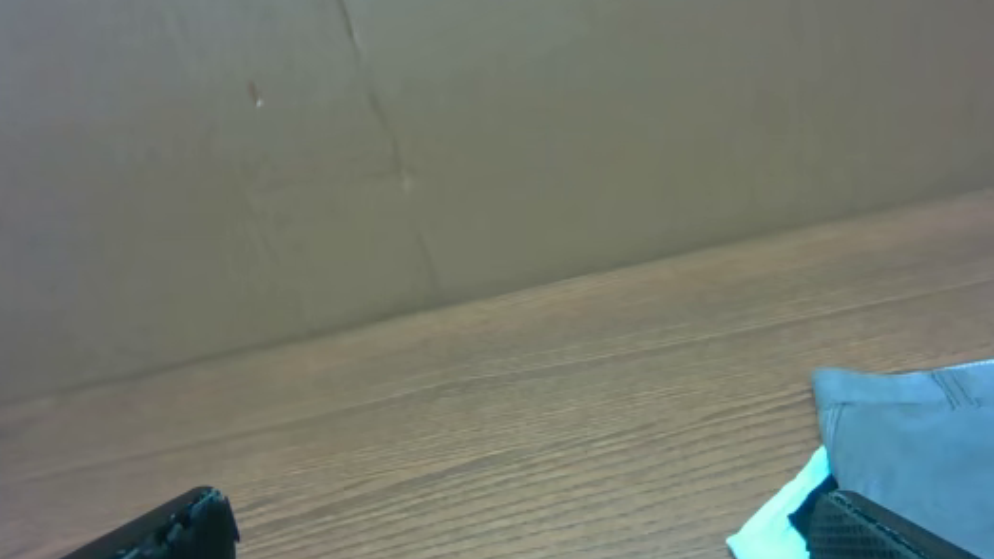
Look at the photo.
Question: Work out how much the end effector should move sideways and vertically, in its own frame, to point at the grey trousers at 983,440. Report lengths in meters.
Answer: right: 0.222 meters / down: 0.114 meters

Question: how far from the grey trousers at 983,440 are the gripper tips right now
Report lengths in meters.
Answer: 0.302 meters

